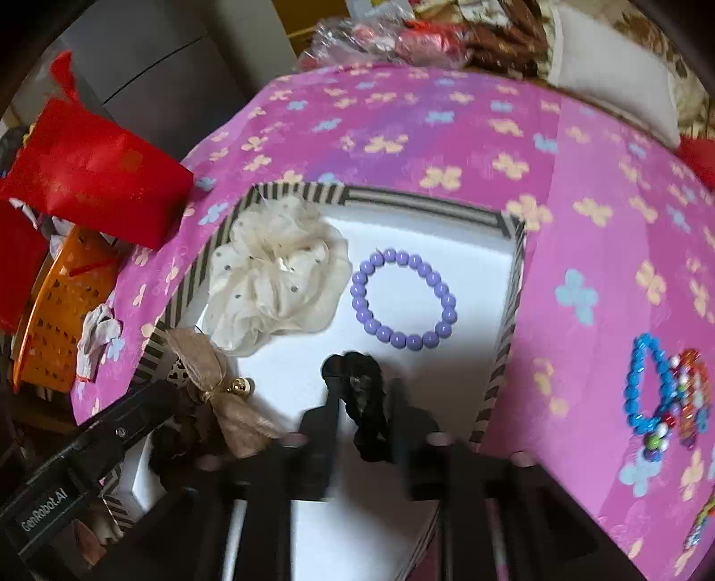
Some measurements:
**Question:** Judging by depth only, is the black scrunchie at pixel (362, 393) nearer to the viewer than the striped-rim tray at pixel (415, 201)?
Options: No | Yes
**Answer:** Yes

**Question:** What's the length of the vector from the cream scrunchie at pixel (277, 272) to the striped-rim tray at pixel (415, 201)?
Options: 0.20 m | 0.05 m | 0.37 m | 0.10 m
**Answer:** 0.10 m

**Question:** Which of these two is further from the camera: the cream scrunchie at pixel (277, 272), the surface at (425, 172)?
Options: the surface at (425, 172) | the cream scrunchie at pixel (277, 272)
**Answer:** the surface at (425, 172)

**Question:** Distance of the black scrunchie at pixel (362, 393) relative to the pink bedspread at pixel (447, 130)?
Options: 0.29 m | 0.19 m
**Answer:** 0.29 m

**Question:** Give the depth of the pink bedspread at pixel (447, 130) relative to the camera.
Options: 0.24 m | 0.15 m
**Answer:** 0.24 m

**Question:** Estimate the distance from the camera to the surface at (267, 100).
Options: 0.39 m | 0.85 m | 0.08 m | 0.18 m
**Answer:** 0.39 m

**Question:** Which is nearest the camera out of the surface at (210, 354) and the surface at (534, 361)?
Options: the surface at (210, 354) | the surface at (534, 361)
**Answer:** the surface at (534, 361)

**Question:** How far does the surface at (359, 258) lie from the point of view of this shot?
Options: 0.04 m | 0.18 m | 0.11 m | 0.07 m
**Answer:** 0.18 m

